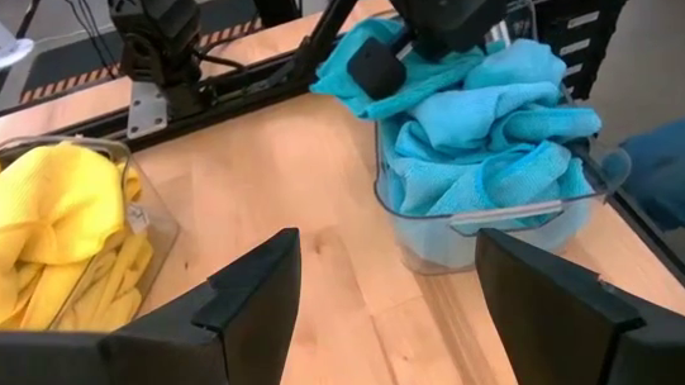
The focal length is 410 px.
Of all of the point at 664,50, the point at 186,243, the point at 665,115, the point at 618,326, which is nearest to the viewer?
the point at 618,326

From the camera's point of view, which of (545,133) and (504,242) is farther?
(545,133)

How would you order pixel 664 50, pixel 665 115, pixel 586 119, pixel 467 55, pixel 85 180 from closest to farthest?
1. pixel 586 119
2. pixel 467 55
3. pixel 85 180
4. pixel 665 115
5. pixel 664 50

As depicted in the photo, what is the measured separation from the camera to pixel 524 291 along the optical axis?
82 millimetres

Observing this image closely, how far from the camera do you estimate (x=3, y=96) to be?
7.806 ft

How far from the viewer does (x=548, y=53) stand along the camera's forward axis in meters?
0.300

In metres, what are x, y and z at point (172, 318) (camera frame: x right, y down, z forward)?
(-0.025, 0.019, 0.062)

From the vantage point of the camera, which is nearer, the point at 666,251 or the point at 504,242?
the point at 504,242

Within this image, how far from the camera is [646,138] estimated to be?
68.7cm

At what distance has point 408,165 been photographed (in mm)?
294

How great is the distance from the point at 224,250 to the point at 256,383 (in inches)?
13.63

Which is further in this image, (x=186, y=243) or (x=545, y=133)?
(x=186, y=243)

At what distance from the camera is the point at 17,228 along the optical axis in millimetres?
284

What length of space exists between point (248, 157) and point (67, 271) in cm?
21.5

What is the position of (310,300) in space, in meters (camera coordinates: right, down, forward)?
(-0.027, 0.093, 0.355)

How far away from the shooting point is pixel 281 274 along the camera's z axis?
0.085 metres

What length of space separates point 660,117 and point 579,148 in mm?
1392

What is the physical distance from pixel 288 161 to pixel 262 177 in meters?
0.033

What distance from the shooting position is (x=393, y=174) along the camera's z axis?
31.2 centimetres

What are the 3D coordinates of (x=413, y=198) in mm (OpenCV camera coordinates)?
(51, 4, 292)

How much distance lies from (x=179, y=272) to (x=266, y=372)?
1.158ft

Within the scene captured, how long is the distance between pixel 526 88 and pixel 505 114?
0.023m

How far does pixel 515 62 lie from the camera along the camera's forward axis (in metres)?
0.295
